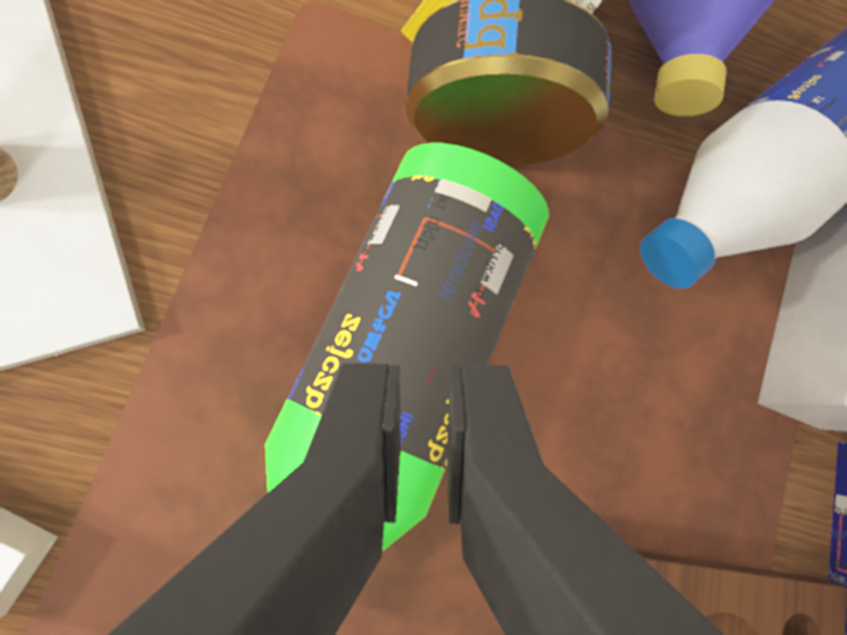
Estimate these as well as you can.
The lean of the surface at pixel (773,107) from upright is 36°.
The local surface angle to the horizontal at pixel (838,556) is 90°.
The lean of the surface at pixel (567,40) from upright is 79°.
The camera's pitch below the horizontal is 76°.
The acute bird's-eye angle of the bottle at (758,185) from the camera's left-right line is 38°.
